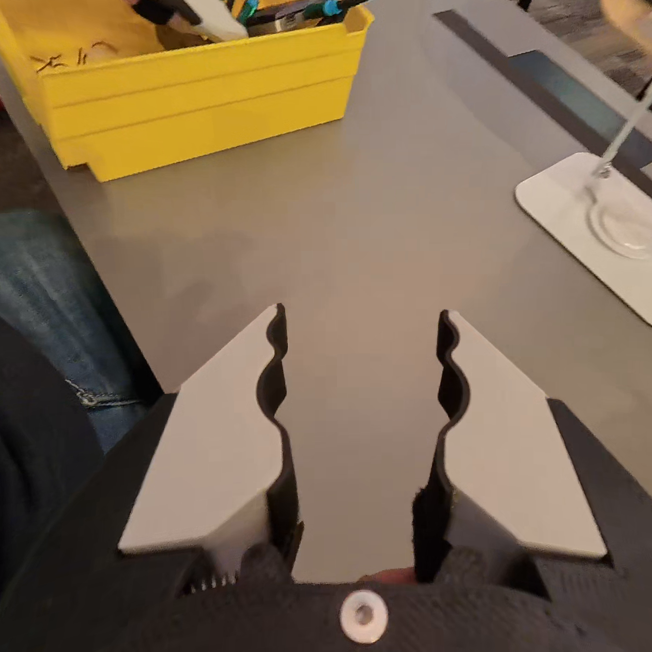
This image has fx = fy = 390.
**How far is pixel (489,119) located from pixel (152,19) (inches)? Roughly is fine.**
15 inches

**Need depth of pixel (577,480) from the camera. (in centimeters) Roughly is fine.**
7 centimeters

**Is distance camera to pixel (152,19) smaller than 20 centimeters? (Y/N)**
N

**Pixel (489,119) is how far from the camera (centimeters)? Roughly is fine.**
50 centimeters

